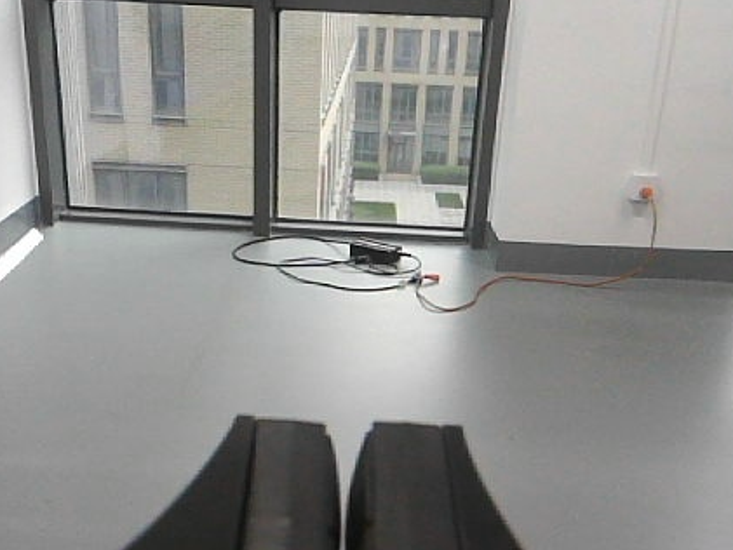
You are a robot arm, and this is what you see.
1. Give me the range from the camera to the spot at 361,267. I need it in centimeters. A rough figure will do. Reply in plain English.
The spot at 361,267 sits 292 cm from the camera.
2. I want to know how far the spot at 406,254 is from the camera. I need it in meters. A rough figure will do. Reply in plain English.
Relative to the camera, the spot at 406,254 sits at a depth of 3.01 m.
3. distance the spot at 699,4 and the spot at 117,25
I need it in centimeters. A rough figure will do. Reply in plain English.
Straight-line distance, the spot at 699,4 to the spot at 117,25: 197 cm.
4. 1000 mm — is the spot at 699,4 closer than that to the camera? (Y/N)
N
